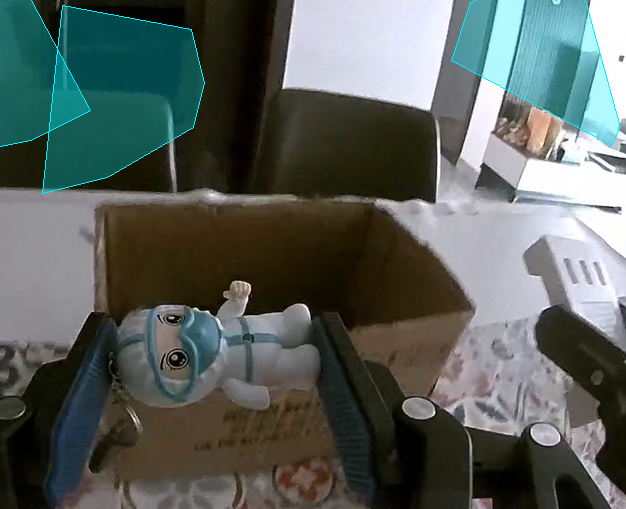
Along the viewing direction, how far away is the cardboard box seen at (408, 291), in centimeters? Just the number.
35.8
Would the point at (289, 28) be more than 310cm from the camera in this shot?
No
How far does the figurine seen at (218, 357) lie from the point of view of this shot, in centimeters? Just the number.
10.2
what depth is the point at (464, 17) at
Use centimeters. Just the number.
319.3
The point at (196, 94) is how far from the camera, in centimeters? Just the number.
155.3
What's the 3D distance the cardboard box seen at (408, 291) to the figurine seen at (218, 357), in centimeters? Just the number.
27.4
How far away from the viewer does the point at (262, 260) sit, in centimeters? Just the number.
37.3
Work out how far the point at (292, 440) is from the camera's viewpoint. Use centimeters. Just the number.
29.7
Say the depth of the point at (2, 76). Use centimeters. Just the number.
116.5
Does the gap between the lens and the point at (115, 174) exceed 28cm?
Yes
